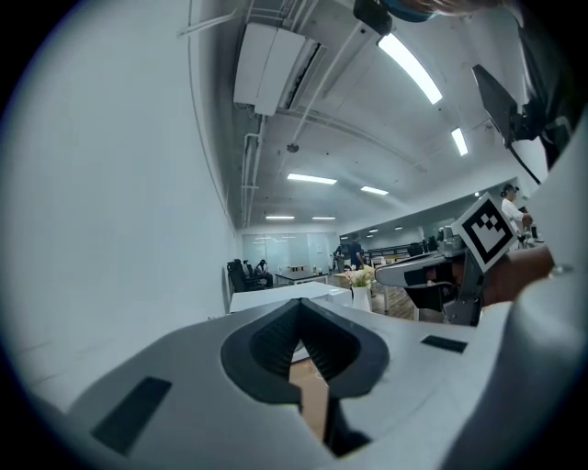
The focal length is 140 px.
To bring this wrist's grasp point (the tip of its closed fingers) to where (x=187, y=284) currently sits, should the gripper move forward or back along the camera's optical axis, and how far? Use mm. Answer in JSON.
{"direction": "forward", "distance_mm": 661}

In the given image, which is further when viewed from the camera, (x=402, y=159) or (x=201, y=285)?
(x=402, y=159)

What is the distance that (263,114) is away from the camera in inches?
55.63

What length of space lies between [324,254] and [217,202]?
439.3cm

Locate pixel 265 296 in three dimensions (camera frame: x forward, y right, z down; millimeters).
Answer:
(569, -130, 283)

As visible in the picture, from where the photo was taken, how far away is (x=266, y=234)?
18.328 ft

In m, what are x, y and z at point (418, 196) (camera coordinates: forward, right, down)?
(4.411, 5.015, -1.461)

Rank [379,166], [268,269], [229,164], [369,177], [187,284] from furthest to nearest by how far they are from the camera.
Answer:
[268,269], [369,177], [379,166], [229,164], [187,284]

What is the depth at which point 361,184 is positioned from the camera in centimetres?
453.7

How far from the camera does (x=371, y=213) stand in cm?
496.6

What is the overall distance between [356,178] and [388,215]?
1945mm

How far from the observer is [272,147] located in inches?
115.43

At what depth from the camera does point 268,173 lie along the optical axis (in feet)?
12.659

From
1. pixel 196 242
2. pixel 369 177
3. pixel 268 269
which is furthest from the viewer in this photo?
pixel 268 269

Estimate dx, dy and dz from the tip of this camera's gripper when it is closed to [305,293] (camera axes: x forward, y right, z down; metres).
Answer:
(0.459, 0.039, 0.209)

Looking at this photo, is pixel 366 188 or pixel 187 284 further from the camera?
pixel 366 188

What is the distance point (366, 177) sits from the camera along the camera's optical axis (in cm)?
418.0

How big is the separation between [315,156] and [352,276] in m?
3.515

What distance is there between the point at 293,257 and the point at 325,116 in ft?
15.379

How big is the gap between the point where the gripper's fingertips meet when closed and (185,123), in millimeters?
1153

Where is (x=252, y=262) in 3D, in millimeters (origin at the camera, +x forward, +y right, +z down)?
(5296, -1688, 1203)

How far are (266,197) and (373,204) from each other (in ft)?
13.882

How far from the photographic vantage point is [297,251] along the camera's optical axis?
18.183 ft

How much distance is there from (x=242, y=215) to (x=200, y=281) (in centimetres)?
395.2

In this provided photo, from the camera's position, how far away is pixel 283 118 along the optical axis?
2.216m

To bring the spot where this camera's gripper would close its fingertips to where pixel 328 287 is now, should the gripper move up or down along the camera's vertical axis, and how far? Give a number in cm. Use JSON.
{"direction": "down", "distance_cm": 20.4}

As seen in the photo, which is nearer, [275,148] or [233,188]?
[275,148]
